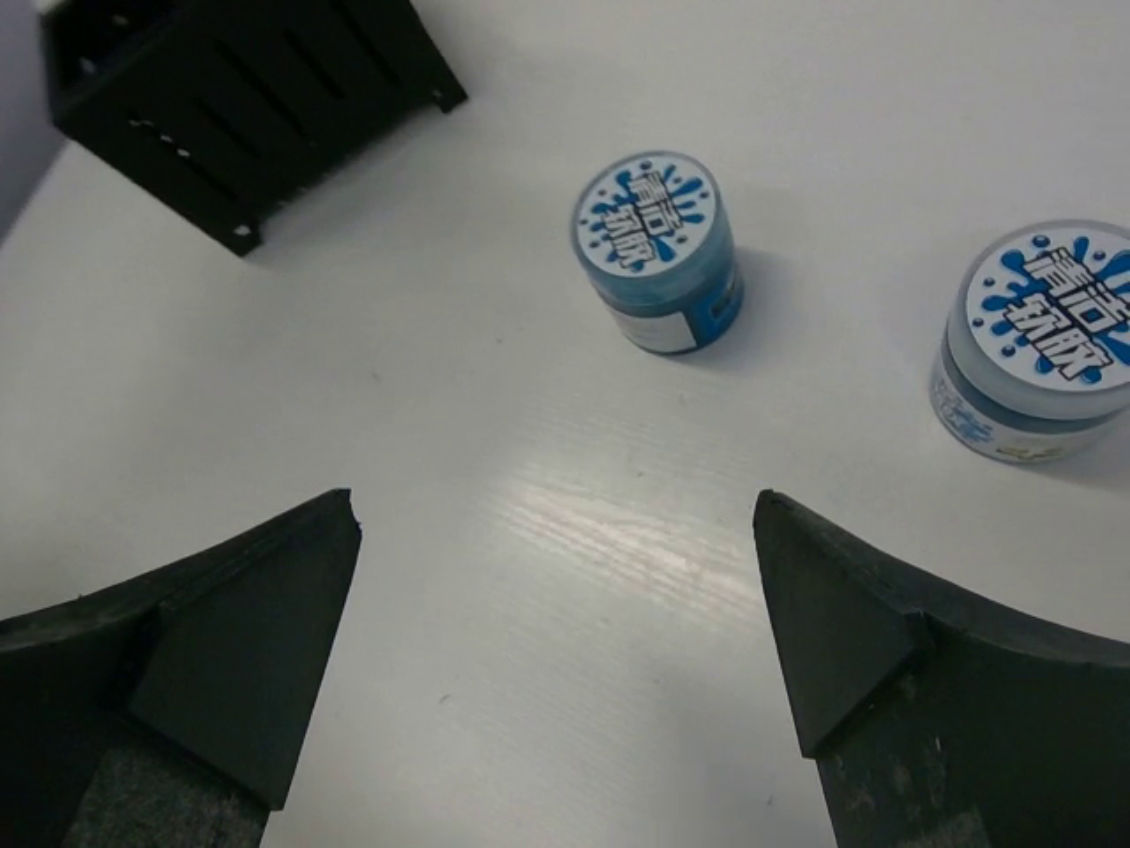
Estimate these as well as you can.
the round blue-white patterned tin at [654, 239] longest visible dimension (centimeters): 9
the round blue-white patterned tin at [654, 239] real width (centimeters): 6
